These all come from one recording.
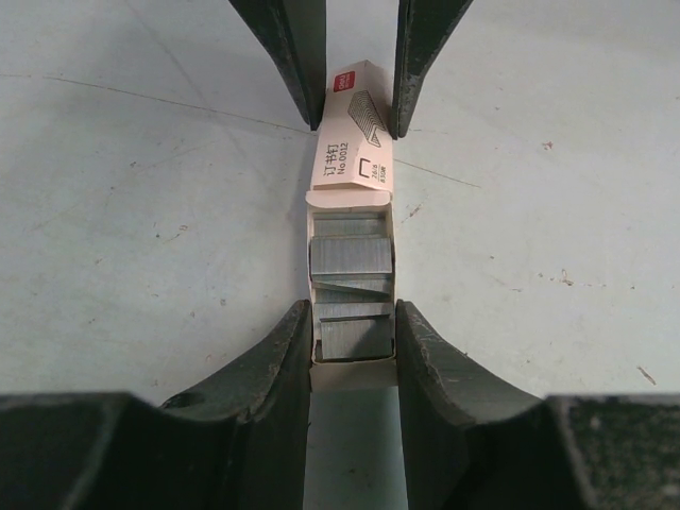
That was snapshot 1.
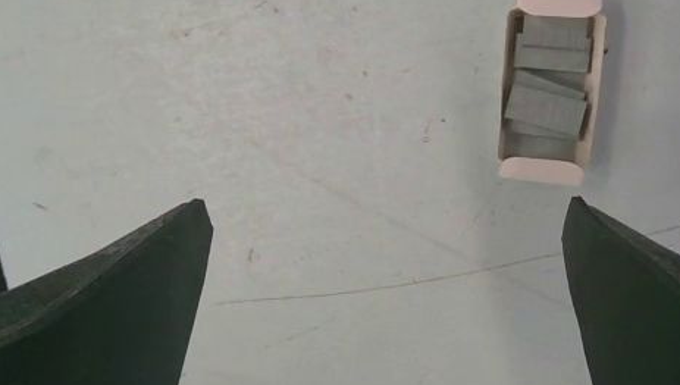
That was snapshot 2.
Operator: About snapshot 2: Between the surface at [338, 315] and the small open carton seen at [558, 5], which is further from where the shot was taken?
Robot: the surface at [338, 315]
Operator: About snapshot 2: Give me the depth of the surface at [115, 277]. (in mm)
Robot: ~103 mm
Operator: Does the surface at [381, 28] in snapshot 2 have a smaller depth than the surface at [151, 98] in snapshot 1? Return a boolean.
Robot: false
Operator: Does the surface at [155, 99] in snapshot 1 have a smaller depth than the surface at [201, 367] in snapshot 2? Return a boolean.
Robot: true
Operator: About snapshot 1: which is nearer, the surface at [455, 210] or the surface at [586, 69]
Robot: the surface at [455, 210]
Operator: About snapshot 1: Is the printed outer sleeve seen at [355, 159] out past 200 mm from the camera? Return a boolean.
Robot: false
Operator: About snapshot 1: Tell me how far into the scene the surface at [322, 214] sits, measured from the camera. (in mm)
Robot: ~157 mm
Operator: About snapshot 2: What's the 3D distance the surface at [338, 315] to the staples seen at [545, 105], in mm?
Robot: ~116 mm
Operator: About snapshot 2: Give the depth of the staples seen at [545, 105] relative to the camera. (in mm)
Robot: ~212 mm
